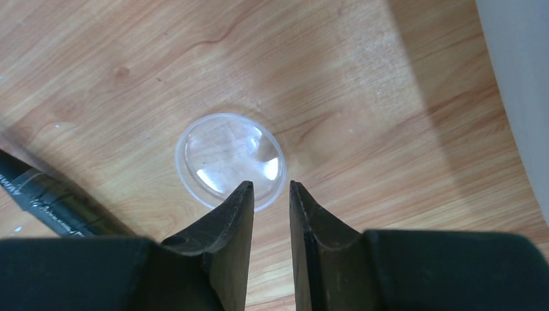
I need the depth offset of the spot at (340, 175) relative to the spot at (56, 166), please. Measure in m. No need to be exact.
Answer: -0.03 m.
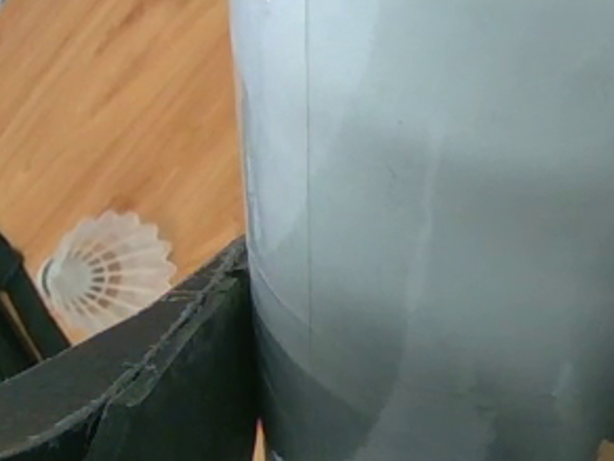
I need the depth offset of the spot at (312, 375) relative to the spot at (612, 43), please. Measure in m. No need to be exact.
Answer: 0.04 m.
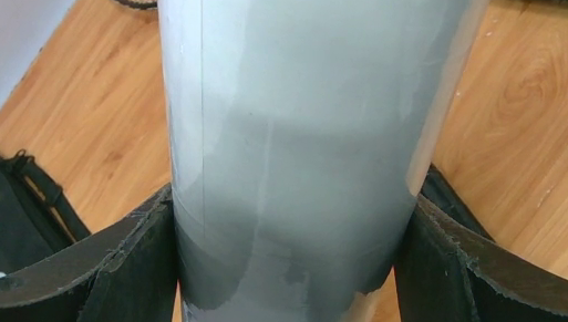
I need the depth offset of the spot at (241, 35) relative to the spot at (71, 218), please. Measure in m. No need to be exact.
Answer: -0.43 m.
